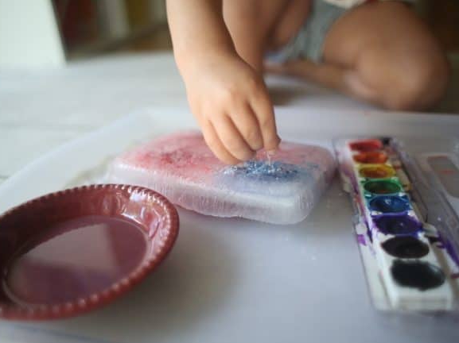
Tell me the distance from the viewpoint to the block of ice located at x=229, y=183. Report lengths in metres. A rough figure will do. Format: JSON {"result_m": 0.43}
